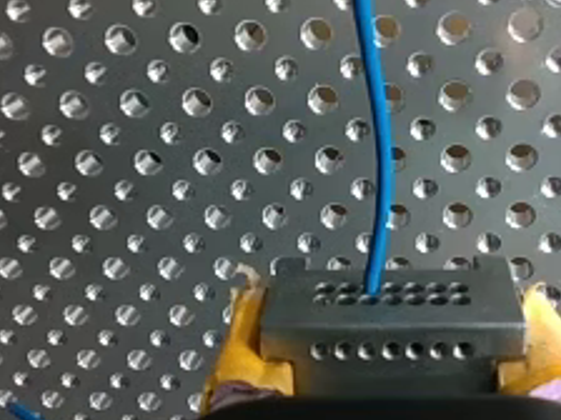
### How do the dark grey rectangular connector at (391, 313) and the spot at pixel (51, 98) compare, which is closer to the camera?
the dark grey rectangular connector at (391, 313)

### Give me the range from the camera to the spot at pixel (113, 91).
about 246 millimetres

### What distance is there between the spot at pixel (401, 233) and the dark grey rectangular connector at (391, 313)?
about 132 millimetres

